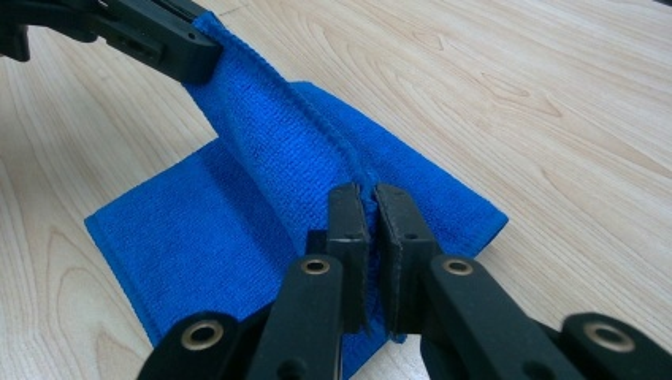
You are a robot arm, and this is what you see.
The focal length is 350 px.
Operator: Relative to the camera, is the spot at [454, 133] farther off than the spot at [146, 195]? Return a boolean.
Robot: True
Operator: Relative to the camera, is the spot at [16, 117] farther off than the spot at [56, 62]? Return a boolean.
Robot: False
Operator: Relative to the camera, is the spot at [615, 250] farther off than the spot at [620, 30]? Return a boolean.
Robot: False
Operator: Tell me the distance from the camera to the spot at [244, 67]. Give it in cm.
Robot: 13.9 cm.
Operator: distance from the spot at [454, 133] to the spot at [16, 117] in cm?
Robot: 30.1 cm.
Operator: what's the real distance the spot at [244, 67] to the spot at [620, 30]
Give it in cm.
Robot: 31.0 cm.
